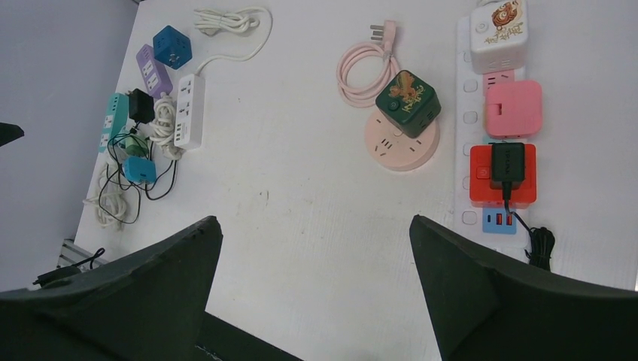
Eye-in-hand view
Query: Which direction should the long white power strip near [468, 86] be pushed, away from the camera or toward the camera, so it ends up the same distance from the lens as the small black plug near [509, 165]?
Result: toward the camera
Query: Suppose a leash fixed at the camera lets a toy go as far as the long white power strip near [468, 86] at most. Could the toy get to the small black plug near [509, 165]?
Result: yes
